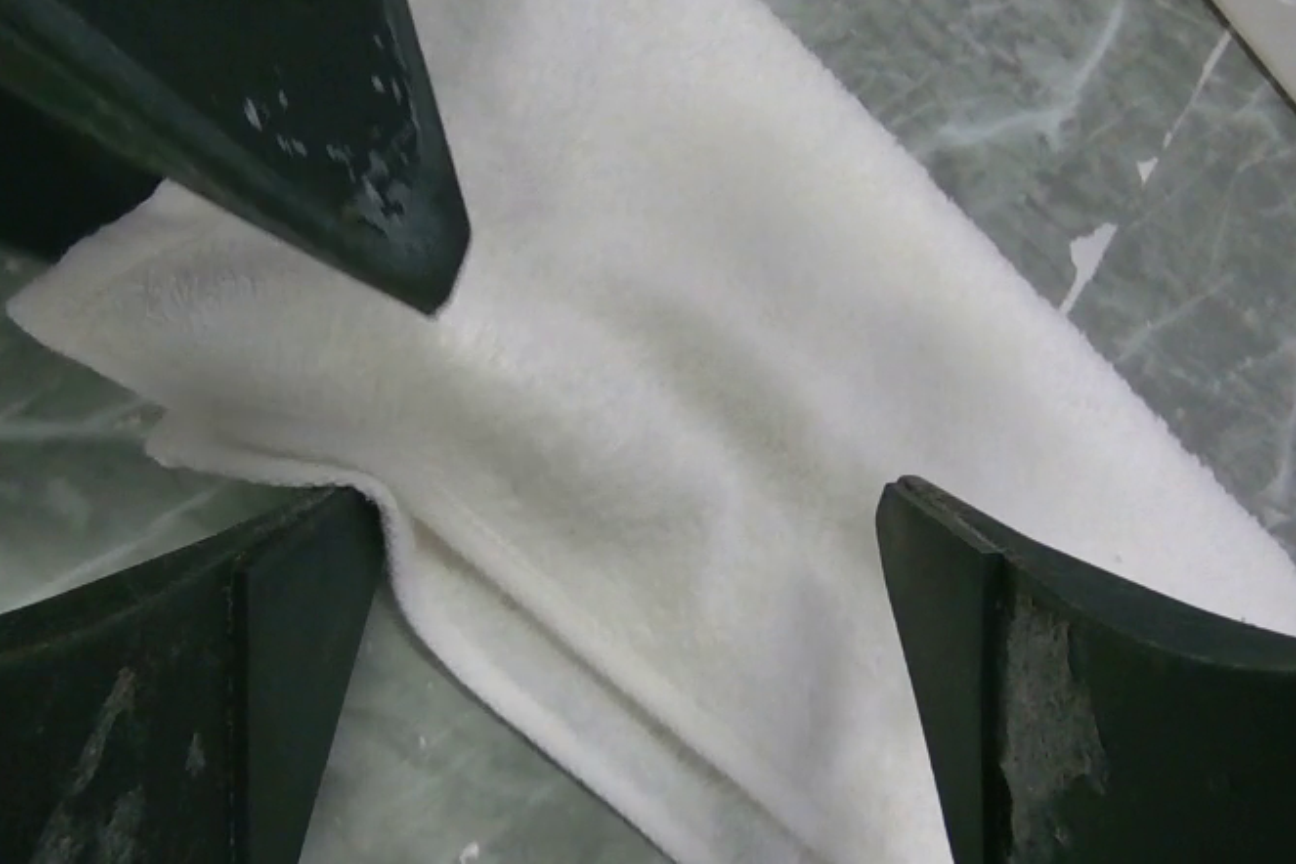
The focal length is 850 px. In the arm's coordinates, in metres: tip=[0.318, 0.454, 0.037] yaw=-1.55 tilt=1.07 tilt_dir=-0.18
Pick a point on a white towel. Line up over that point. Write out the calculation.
White towel: at (741, 335)
Going straight down, the gripper lands at: (604, 501)
Offset right in the picture ≈ 0.030 m
Offset up in the picture ≈ 0.036 m
Picture right, in the arm's axes = (cos(yaw), sin(yaw)) = (cos(-1.55), sin(-1.55)) = (0.021, -1.000)
Picture up, in the arm's axes = (-sin(yaw), cos(yaw)) = (1.000, 0.021)
Move = offset right × picture right + offset up × picture up = 0.030 × (0.021, -1.000) + 0.036 × (1.000, 0.021) = (0.037, -0.029) m
New position = tip + move = (0.318, 0.454) + (0.037, -0.029) = (0.355, 0.425) m
Distance to move = √(0.037² + (-0.029)²) = 0.047 m
Already lined up (within 0.02 m)? 0.047 ≥ 0.02, so no
